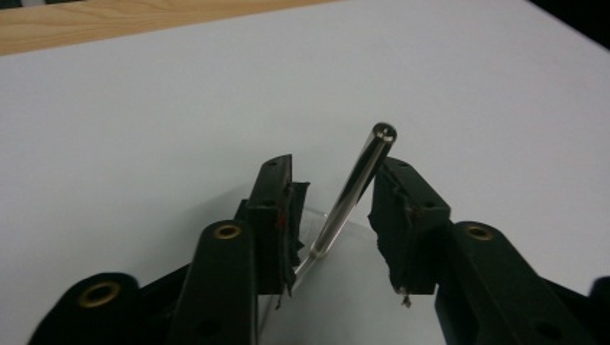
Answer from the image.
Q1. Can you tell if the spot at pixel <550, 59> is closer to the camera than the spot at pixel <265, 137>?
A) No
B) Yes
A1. A) No

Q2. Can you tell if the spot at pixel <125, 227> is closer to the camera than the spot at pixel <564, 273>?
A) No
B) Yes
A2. B) Yes

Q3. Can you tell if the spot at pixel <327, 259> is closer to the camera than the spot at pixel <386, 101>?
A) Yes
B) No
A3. A) Yes

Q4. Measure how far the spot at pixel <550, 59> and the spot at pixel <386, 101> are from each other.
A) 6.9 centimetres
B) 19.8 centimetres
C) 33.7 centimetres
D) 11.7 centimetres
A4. B) 19.8 centimetres

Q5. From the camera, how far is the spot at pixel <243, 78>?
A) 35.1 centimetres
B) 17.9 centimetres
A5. B) 17.9 centimetres

